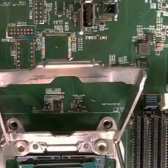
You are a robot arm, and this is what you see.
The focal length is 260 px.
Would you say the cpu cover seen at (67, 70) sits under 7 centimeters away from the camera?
no

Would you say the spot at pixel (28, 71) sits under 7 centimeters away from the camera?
no

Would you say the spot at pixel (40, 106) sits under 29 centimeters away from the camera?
yes

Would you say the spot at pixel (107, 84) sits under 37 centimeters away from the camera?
yes

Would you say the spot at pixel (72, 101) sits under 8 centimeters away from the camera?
no

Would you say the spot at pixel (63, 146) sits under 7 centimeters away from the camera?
no

